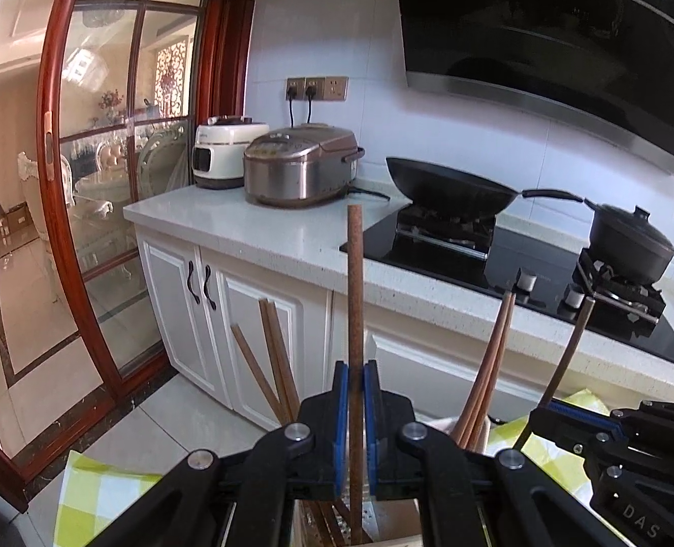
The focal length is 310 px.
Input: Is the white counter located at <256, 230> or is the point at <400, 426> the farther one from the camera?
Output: The white counter located at <256, 230>
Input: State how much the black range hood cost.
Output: I can't tell the range hood's price from the photo.
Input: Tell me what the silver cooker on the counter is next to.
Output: A white cooker
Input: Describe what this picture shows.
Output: A black gripper holds a thin brown stick in a kitchen with white cabinets, cookers on the counter and black pans on a gas stove.
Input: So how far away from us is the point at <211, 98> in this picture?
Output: 111.3 cm
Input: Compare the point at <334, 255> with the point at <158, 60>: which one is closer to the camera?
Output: The point at <334, 255>
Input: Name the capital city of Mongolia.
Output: Ulaanbaatar
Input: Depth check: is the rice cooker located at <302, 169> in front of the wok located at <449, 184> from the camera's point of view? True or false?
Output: False
